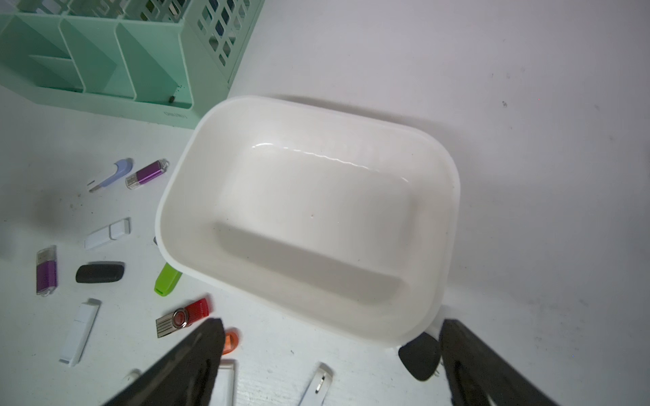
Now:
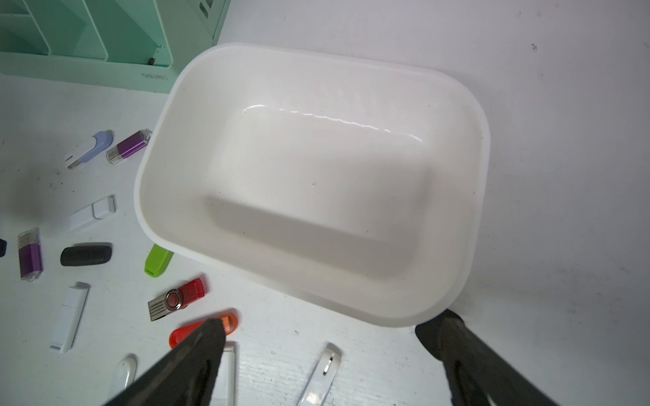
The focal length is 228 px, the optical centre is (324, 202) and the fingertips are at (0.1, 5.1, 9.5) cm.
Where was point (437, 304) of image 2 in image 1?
[416, 327]
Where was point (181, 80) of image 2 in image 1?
[203, 123]
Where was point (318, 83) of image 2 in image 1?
[319, 130]
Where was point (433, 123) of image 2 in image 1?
[416, 169]
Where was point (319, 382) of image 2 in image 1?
[311, 401]
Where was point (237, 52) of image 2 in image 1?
[252, 103]
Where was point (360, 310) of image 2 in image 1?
[350, 332]
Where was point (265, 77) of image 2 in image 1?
[273, 122]
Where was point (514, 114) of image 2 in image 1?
[487, 161]
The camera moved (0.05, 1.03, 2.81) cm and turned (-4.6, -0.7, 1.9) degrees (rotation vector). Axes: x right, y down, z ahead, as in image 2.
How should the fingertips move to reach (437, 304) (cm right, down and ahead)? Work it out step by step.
Match in image 1: (416, 327)
Lens distortion: small
Corrected for the turn = (416, 327) rotated by (4.6, 0.7, -1.9) degrees = (419, 302)
Shift in x = 419 - 437 = -18 px
Pixels from centre = 419 - 324 = 95 px
Depth = (focal length * move right - pixels from centre * move ahead) / shift = (228 * 0.05 - 95 * 2.81) / (-18) = (11.4 - 266.95) / (-18) = -255.55 / (-18) = 14.2 cm
Right of the camera: about 7.1 cm
Down from the camera: about 6.0 cm
From the fingertips = (right, down, depth) - fingertips = (7.1, 6.0, 14.2) - (0.1, 5.1, 9.5) = (7.0, 0.9, 4.7) cm
If I closed now, would that point be between the fingertips? no
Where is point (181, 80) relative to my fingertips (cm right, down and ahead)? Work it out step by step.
Match in image 1: (203, 123)
Lens distortion: small, but non-square pixels can throw off triangulation
Depth by eye: about 19.4 cm
Right of the camera: about -12.2 cm
Down from the camera: about -9.7 cm
From the fingertips = (right, down, depth) - fingertips = (-12.2, -9.7, 19.4) - (0.1, 5.1, 9.5) = (-12.3, -14.8, 9.9) cm
If I closed now, would that point be between the fingertips? no
